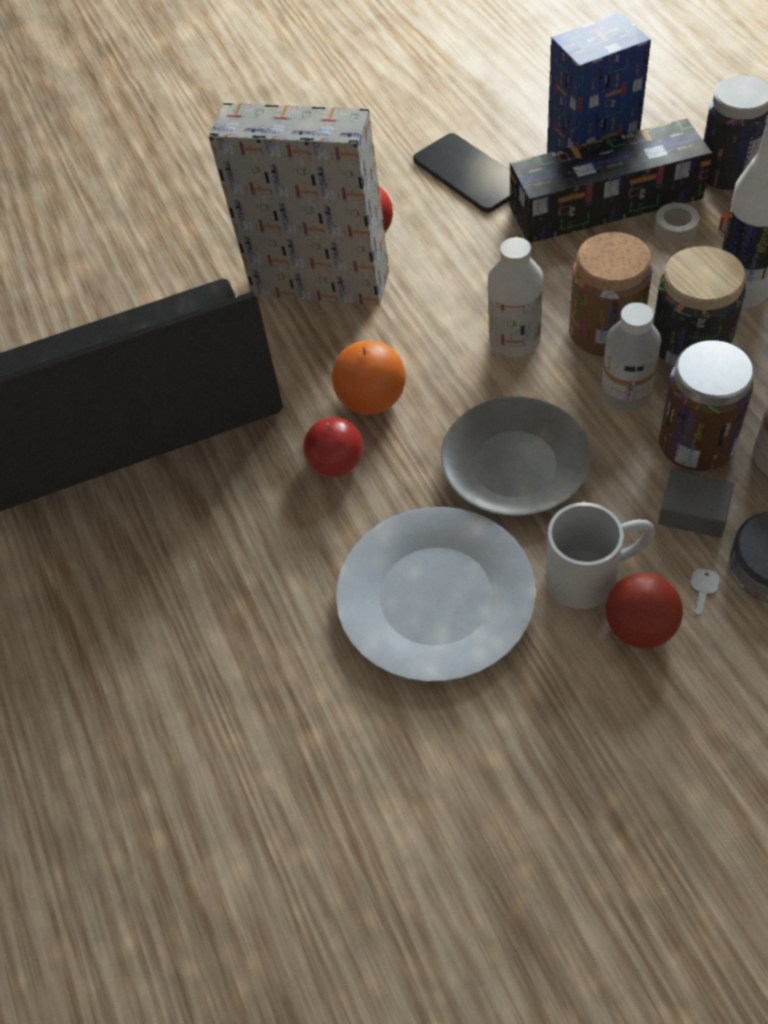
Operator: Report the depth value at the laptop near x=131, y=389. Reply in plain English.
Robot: 100.3 cm or so.
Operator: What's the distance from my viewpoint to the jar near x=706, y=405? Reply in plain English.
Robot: I'd say 96.5 cm.
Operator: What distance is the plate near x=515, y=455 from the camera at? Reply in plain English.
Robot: 107.4 cm from the camera.
